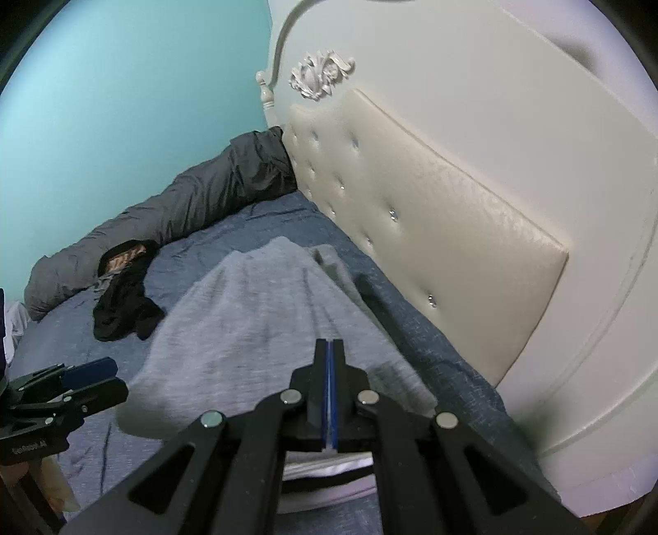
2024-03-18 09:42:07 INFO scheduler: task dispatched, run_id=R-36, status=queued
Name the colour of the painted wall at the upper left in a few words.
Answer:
Pale turquoise
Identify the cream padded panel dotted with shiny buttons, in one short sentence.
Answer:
It is the upholstered part of a bed's headboard.
If I'm looking through this camera, how far away is the cream tufted headboard at pixel (432,205)? Tell me briefly.
Answer:
Its depth is about 26.2 cm.
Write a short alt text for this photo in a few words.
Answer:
Robot gripper over clothes on a bed
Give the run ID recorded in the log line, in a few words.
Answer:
R-36
